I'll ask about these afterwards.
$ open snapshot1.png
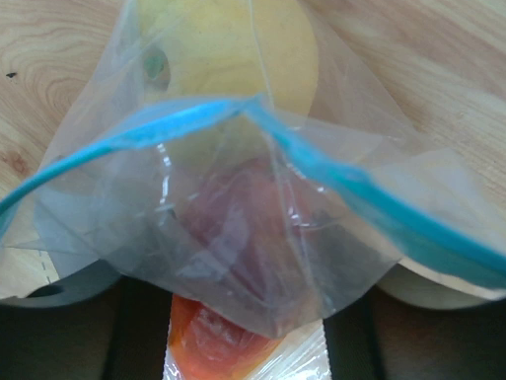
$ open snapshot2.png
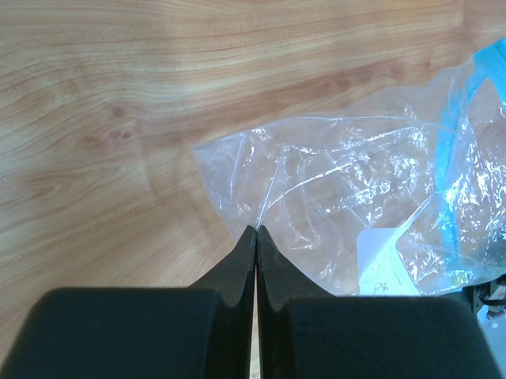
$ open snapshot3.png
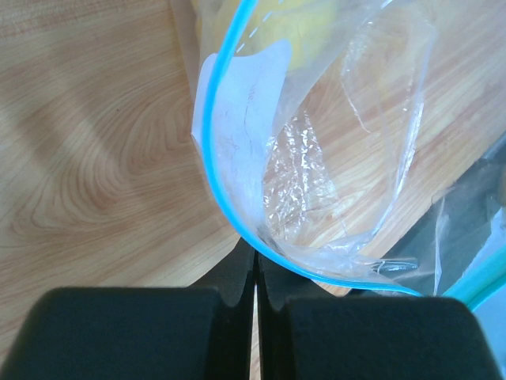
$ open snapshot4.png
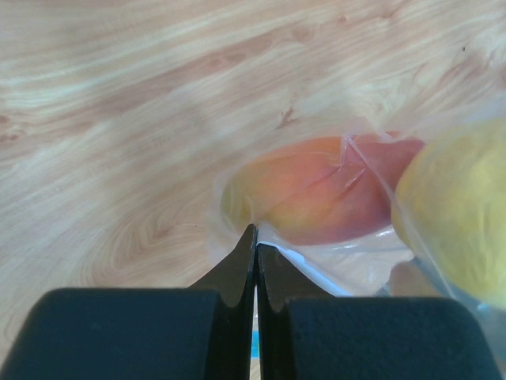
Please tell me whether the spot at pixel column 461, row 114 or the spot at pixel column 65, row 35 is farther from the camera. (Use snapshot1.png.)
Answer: The spot at pixel column 65, row 35 is more distant.
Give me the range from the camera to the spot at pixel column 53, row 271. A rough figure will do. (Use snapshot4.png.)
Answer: It's 8 inches away.
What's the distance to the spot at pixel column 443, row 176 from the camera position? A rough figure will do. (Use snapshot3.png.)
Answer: I'd say 12 inches.
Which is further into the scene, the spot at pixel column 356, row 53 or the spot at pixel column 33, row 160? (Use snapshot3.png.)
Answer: The spot at pixel column 356, row 53.
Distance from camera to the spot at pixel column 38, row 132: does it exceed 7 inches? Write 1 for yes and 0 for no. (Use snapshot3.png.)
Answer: 0
